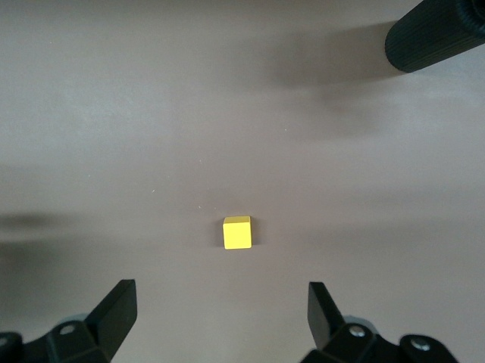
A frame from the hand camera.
Input: Project the fingertip-to-yellow block vector onto the approach axis: how long is it in centimeters?
Output: 35.8 cm
Input: Is the yellow block on the gripper's line, within 2.9 cm? Reply YES or NO.
Output: NO
